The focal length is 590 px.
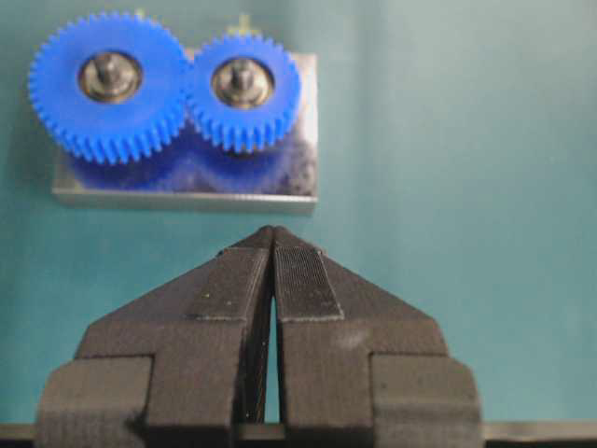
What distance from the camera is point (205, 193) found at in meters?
0.331

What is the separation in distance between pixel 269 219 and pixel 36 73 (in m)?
0.146

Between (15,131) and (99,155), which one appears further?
(15,131)

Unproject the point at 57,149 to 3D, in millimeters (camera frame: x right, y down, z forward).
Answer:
(-139, -42, 356)

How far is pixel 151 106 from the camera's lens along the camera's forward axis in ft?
0.984

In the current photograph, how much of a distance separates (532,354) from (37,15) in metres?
0.373

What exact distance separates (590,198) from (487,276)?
0.290ft

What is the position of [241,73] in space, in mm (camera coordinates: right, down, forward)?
(-23, -74, 298)

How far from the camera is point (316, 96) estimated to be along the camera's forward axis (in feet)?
1.254

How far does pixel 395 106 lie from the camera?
0.383 m

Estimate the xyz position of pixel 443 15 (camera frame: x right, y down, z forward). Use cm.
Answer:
(10.9, -14.3, 41.3)

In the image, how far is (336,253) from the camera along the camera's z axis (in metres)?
0.344

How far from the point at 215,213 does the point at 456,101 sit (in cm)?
17.4

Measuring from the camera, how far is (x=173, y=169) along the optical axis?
13.18 inches

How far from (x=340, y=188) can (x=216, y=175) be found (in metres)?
0.076

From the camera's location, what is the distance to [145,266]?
13.13 inches

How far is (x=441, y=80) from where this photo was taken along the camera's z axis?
393 mm

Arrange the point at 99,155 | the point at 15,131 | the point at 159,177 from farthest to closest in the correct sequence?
the point at 15,131 > the point at 159,177 > the point at 99,155

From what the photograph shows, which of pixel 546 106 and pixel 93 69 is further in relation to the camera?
pixel 546 106

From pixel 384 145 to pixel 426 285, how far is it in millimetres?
92

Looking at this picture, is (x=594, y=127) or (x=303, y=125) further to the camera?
(x=594, y=127)

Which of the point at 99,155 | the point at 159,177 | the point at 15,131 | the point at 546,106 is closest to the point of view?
the point at 99,155

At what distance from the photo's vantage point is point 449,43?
40.4 cm
